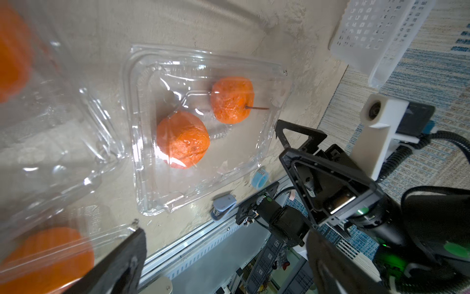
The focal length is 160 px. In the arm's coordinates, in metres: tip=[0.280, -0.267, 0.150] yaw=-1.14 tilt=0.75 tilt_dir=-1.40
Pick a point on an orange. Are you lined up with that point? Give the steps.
Orange: pixel (183, 141)
Going straight down, the gripper lands at: (143, 134)
Offset right in the image ≈ 0.023 m
Offset up in the image ≈ 0.003 m
Image right, in the arm's axes = (cos(yaw), sin(yaw)) = (cos(-1.14), sin(-1.14)) = (0.418, -0.909)
Image up, in the arm's axes = (-sin(yaw), cos(yaw)) = (0.909, 0.418)
Move = offset right × image right + offset up × image up = 0.023 × (0.418, -0.909) + 0.003 × (0.909, 0.418) = (0.012, -0.020) m
New position = tip + move = (0.280, -0.267) + (0.012, -0.020) = (0.292, -0.287) m
Distance to move = √(0.012² + (-0.020)²) = 0.023 m
Lined up (within 0.02 m)? 0.023 ≥ 0.02, so no
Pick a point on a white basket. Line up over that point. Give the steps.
White basket: pixel (379, 27)
Going straight down, the gripper lands at: (143, 134)
Offset right in the image ≈ 0.389 m
Offset up in the image ≈ 0.076 m
Image right, in the arm's axes = (cos(yaw), sin(yaw)) = (cos(-1.14), sin(-1.14)) = (0.418, -0.909)
Image up, in the arm's axes = (-sin(yaw), cos(yaw)) = (0.909, 0.418)
Move = offset right × image right + offset up × image up = 0.389 × (0.418, -0.909) + 0.076 × (0.909, 0.418) = (0.232, -0.322) m
New position = tip + move = (0.280, -0.267) + (0.232, -0.322) = (0.512, -0.589) m
Distance to move = √(0.232² + (-0.322)²) = 0.397 m
Lined up already (within 0.02 m)? 0.397 ≥ 0.02, so no
